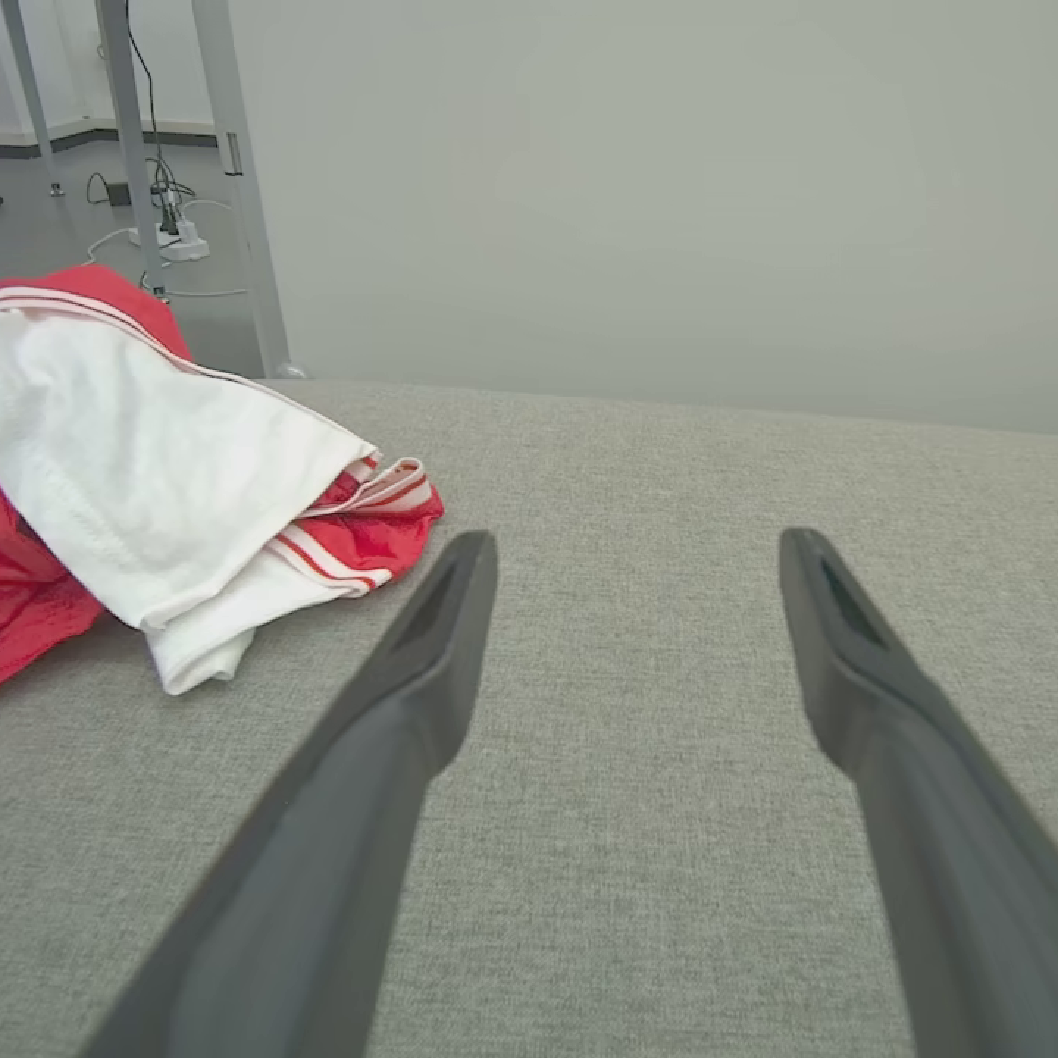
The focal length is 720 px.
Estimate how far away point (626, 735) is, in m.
0.236
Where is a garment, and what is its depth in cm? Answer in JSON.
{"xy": [221, 512], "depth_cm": 25.8}
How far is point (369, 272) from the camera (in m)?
0.650
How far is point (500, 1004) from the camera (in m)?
0.175
